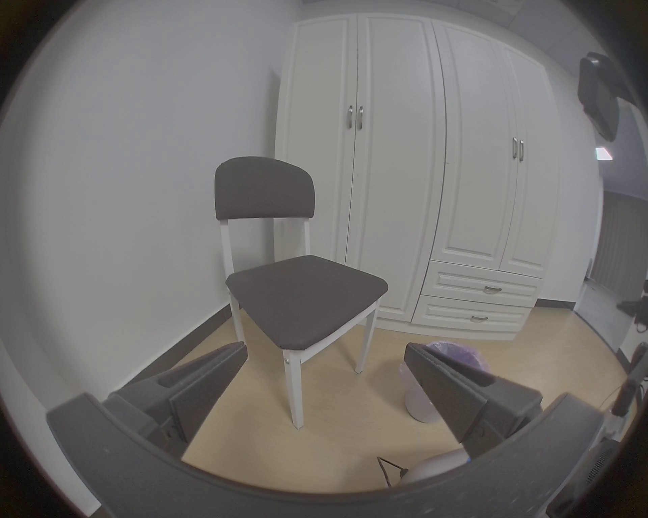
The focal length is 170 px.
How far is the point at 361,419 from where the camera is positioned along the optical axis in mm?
465

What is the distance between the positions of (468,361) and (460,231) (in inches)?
21.28

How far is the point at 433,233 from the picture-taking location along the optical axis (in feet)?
2.294

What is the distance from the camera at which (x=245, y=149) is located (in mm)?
839

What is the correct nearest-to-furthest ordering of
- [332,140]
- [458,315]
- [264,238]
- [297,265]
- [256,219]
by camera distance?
1. [297,265]
2. [332,140]
3. [458,315]
4. [256,219]
5. [264,238]

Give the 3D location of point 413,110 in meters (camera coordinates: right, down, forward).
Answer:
(0.389, -0.643, 0.552)

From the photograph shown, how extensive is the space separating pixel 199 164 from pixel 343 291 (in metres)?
0.790

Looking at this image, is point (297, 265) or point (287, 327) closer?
point (287, 327)

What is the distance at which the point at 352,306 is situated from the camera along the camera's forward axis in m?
0.391

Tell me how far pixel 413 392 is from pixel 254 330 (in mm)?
781

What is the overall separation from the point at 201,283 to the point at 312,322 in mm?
689

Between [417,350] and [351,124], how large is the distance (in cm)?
85.7

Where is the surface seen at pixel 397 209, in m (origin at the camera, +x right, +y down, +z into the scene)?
(0.325, -0.223, 0.715)

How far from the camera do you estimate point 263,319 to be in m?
0.323

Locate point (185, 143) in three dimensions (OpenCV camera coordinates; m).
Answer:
(-0.556, -0.472, 0.505)

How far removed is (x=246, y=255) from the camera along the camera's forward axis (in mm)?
1018

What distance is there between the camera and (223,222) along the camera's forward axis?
1.591ft

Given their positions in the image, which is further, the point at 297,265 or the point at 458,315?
the point at 458,315

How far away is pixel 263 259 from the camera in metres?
1.177

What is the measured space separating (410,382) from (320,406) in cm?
32.5

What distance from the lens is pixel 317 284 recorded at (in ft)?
1.592

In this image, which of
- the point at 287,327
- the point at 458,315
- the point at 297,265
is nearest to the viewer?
the point at 287,327

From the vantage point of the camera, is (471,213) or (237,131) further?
(237,131)
